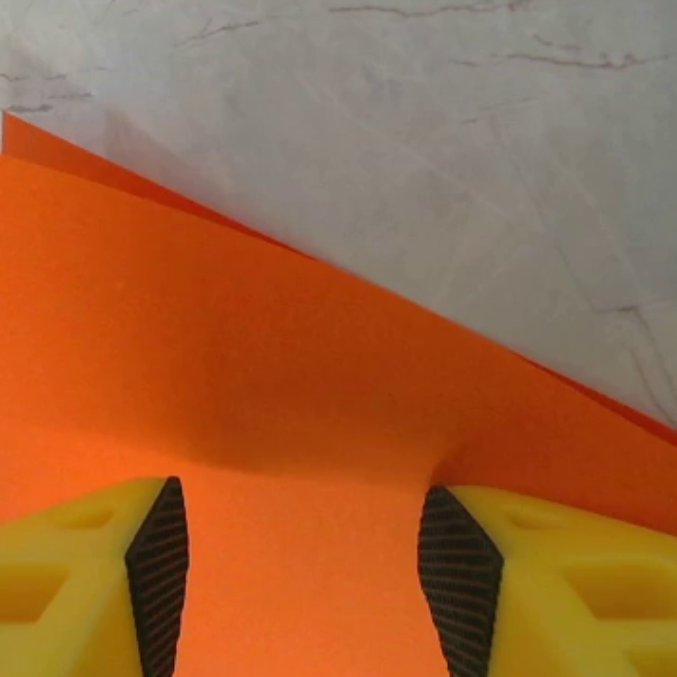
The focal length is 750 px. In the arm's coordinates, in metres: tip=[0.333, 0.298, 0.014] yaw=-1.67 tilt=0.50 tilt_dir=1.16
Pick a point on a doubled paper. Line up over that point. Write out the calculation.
Doubled paper: pixel (179, 327)
Where the gripper would land: (329, 494)
Gap right in the picture ≈ -0.022 m
Gap up in the picture ≈ 0.020 m
Picture right, in the arm's axes = (cos(yaw), sin(yaw)) = (cos(-1.67), sin(-1.67)) = (-0.099, -0.995)
Picture up, in the arm's axes = (-sin(yaw), cos(yaw)) = (0.995, -0.099)
Move = gap right × picture right + gap up × picture up = -0.022 × (-0.099, -0.995) + 0.020 × (0.995, -0.099) = (0.022, 0.020) m
Goal = tip + move = (0.333, 0.298) + (0.022, 0.020) = (0.355, 0.318) m
Distance to move = √(0.022² + 0.020²) = 0.030 m
Lined up to begin with (within 0.02 m)? 0.030 ≥ 0.02, so no
